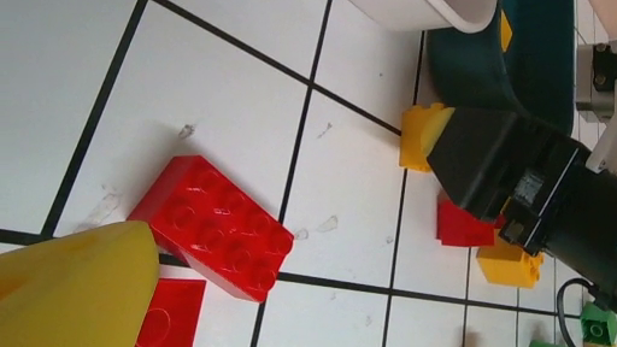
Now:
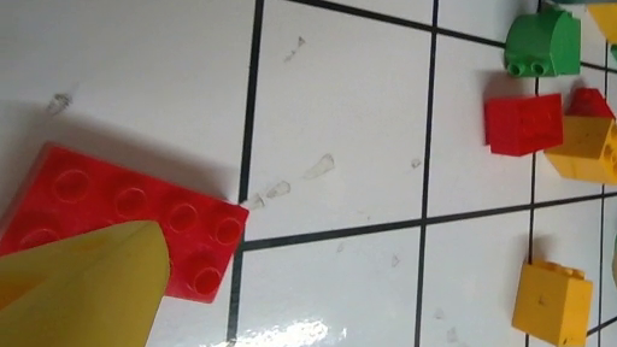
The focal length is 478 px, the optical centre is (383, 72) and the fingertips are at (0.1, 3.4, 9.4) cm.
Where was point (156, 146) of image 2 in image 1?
[235, 178]
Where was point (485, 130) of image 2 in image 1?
[437, 226]
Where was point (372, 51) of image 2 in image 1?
[370, 144]
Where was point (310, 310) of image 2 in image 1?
out of view
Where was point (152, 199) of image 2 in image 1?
[244, 207]
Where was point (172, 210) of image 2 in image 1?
[257, 217]
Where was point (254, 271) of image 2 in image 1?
[275, 299]
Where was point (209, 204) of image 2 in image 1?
[273, 223]
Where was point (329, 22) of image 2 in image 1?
[347, 117]
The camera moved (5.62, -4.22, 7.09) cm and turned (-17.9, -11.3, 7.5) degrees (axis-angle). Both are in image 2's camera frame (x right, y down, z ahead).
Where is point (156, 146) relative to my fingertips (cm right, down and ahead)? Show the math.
In image 1: (235, 178)
Lens distortion: small
Corrected for the turn = (235, 178) rotated by (17.9, 11.3, -7.5) degrees = (341, 37)
Disparity in x = 341 − 156 = 185 px
Pixels from centre = 341 − 383 = -42 px
Depth = (focal length × move right − pixels from centre × move ahead) ÷ disparity = (478 × 5.62 − (-42) × 7.09) ÷ 185 = (2686.36 − (-297.78)) ÷ 185 = 2984.14 ÷ 185 = 16.1 cm
Right of the camera = (x − centre x) × depth ÷ focal length = (156 − 383) × 16.1 ÷ 478 = -7.6 cm
Down from the camera = (y − centre y) × depth ÷ focal length = (146 − 72) × 16.1 ÷ 478 = 2.5 cm
Offset = (right, down, depth) − fingertips = (-7.6, 2.5, 16.1) − (0.1, 3.4, 9.4) = (-7.7, -0.9, 6.7) cm
If I closed now, would that point be between the fingertips? no
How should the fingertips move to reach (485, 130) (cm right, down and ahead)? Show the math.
In image 1: (437, 226)
Lens distortion: small
Corrected for the turn = (437, 226) rotated by (17.9, 11.3, -7.5) degrees = (542, 60)
Disparity in y = 60 − 130 = -70 px
Pixels from centre = 60 − 72 = -12 px
Depth = (focal length × move down − pixels from centre × move ahead) ÷ disparity = (478 × (-4.22) − (-12) × 7.09) ÷ (-70) = (-2017.16 − (-85.08)) ÷ (-70) = -1932.08 ÷ (-70) = 27.6 cm
Right of the camera = (x − centre x) × depth ÷ focal length = (485 − 383) × 27.6 ÷ 478 = 5.9 cm
Down from the camera = (y − centre y) × depth ÷ focal length = (130 − 72) × 27.6 ÷ 478 = 3.3 cm
Offset = (right, down, depth) − fingertips = (5.9, 3.3, 27.6) − (0.1, 3.4, 9.4) = (5.8, -0.1, 18.2) cm
If I closed now, would that point be between the fingertips? no
